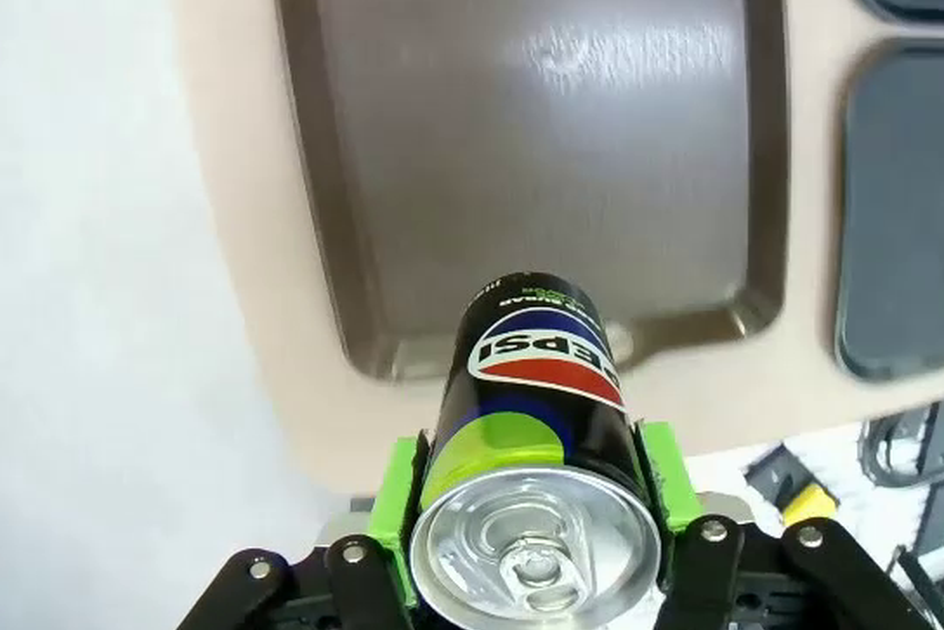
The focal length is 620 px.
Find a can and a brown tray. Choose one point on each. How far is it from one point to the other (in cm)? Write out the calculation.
Can: pixel (535, 540), depth ≈ 11.1 cm
Brown tray: pixel (535, 66), depth ≈ 34.5 cm
Gap in the image plane ≈ 17.7 cm
Depth gap = 34.5 − 11.1 = 23.4 cm
Straight-line distance = √(gap in the image plane² + depth gap²) = √(17.7² + 23.4²) = 29.3 cm
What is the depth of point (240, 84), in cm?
33.5
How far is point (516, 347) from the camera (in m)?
0.152
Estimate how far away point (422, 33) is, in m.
0.332
